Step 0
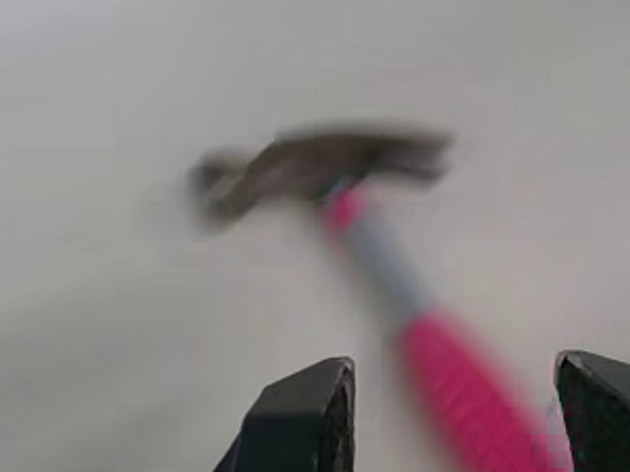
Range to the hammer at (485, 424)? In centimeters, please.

16.8 cm.

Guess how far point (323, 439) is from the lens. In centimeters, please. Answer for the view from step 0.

7.4 cm.

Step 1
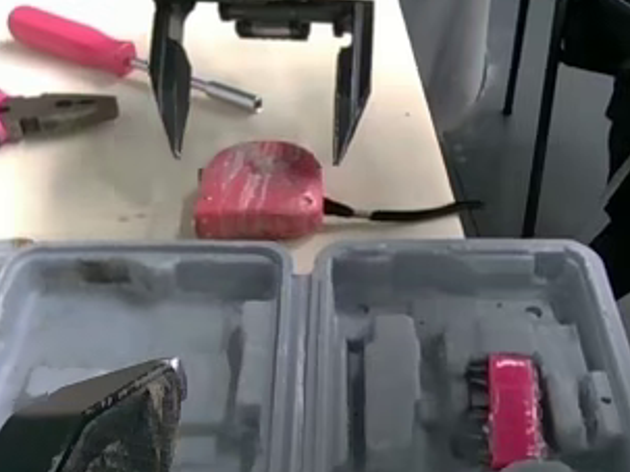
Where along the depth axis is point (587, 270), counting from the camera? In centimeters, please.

32.5 cm.

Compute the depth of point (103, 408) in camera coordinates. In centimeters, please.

7.7 cm.

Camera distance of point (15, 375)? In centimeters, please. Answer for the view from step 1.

30.6 cm.

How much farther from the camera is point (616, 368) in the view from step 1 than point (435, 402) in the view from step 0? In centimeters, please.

11.6 cm.

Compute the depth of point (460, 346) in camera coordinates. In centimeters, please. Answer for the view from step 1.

30.7 cm.

